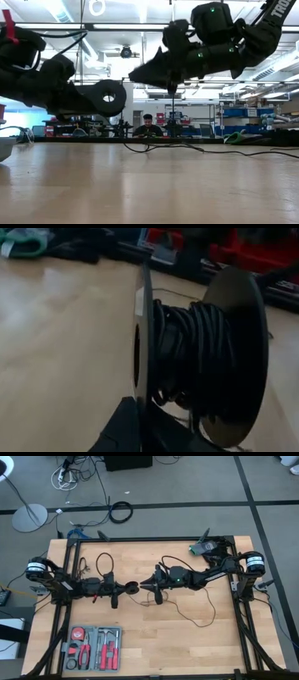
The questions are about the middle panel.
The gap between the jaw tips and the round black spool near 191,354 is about 1.2 in.
